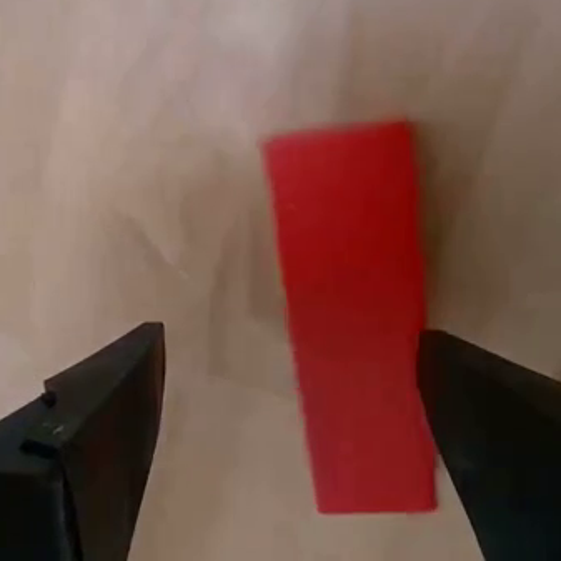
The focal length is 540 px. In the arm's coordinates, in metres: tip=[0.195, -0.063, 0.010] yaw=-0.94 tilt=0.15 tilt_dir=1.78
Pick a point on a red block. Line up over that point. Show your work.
Red block: pixel (350, 310)
Where the gripper would land: (304, 330)
Gap right in the image ≈ 0.010 m
Gap up in the image ≈ 0.005 m
Image right, in the arm's axes = (cos(yaw), sin(yaw)) = (cos(-0.94), sin(-0.94)) = (0.590, -0.808)
Image up, in the arm's axes = (-sin(yaw), cos(yaw)) = (0.808, 0.590)
Move = gap right × image right + gap up × image up = 0.010 × (0.590, -0.808) + 0.005 × (0.808, 0.590) = (0.010, -0.005) m
Goal = tip + move = (0.195, -0.063) + (0.010, -0.005) = (0.205, -0.068) m
Distance to move = √(0.010² + (-0.005)²) = 0.011 m
Lined up before moving (within 0.02 m)? 0.011 < 0.02, so yes
